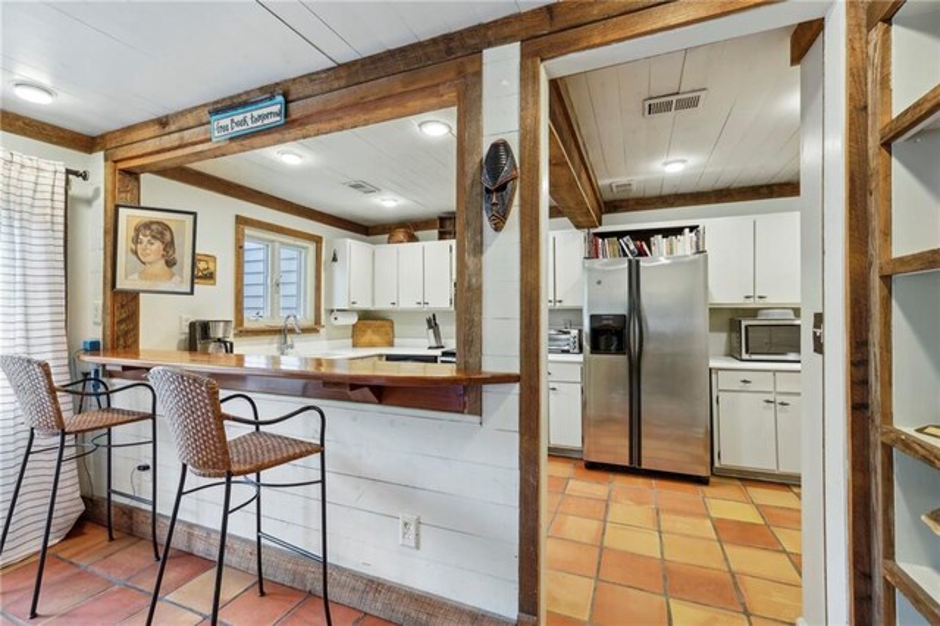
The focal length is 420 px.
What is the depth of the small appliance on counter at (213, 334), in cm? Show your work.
Edges: (187, 336), (232, 336)
True size ≈ 32.2 cm
Apparent size = 232 − 187 = 45 px
Distance = focal length × true size / apparent size = 420 × 32.2 / 45 = 300.5 cm
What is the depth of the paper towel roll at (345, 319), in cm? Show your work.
Edges: (329, 318), (358, 318)
True size ≈ 32.6 cm
Apparent size = 358 − 329 = 29 px
Distance = focal length × true size / apparent size = 420 × 32.6 / 29 = 472.1 cm
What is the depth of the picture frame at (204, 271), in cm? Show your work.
Edges: (205, 253), (206, 285)
True size ≈ 24.8 cm
Apparent size = √((206 − 205)² + (285 − 253)²) = 32 px
Distance = focal length × true size / apparent size = 420 × 24.8 / 32 = 325.5 cm
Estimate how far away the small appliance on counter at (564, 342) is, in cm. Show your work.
Edges: (547, 341), (581, 341)
True size ≈ 31.9 cm
Apparent size = 581 − 547 = 34 px
Distance = focal length × true size / apparent size = 420 × 31.9 / 34 = 394.1 cm
